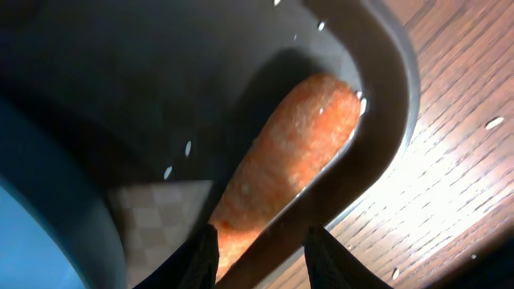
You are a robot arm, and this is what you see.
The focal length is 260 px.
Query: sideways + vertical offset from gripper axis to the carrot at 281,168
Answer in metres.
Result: The gripper should go 0.009 m to the right and 0.025 m up.
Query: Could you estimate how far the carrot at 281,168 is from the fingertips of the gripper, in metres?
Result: About 0.027 m straight-line.
